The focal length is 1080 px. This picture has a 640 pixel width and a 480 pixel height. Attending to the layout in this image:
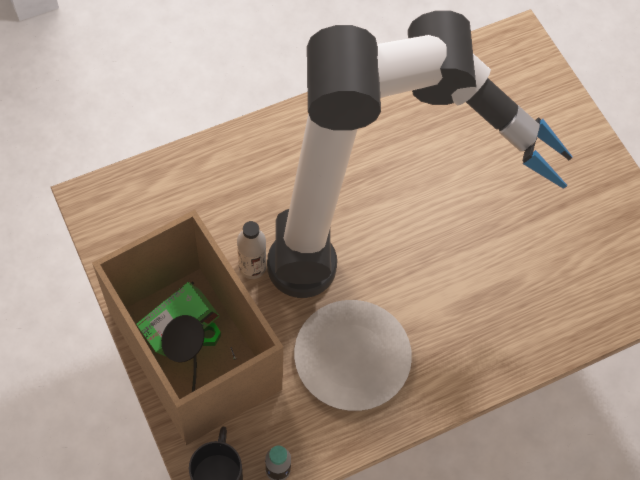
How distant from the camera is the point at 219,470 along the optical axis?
190.9 cm

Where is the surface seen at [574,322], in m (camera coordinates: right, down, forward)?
(0.487, 0.158, 2.068)

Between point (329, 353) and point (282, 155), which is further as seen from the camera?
point (282, 155)

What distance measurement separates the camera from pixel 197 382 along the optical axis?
1981 millimetres

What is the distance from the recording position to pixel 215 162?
2.192m

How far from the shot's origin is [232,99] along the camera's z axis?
305.2 centimetres

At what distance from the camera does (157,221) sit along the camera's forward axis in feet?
6.979

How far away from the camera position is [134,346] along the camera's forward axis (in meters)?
1.896

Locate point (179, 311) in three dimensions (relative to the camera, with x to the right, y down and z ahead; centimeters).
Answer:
(-25.3, 12.9, 194.4)

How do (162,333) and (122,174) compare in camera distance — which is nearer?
(162,333)

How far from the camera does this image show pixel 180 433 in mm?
1921

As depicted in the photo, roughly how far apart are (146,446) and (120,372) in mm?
202

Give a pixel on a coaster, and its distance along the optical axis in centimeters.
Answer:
[182,338], 191.7 centimeters

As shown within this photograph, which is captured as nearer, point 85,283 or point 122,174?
point 122,174

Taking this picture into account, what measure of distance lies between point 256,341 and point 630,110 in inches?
64.30

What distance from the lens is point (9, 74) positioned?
3058 mm

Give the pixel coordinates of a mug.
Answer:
(216, 461)

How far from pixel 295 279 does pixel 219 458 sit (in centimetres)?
35.4

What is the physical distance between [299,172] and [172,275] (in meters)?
0.421
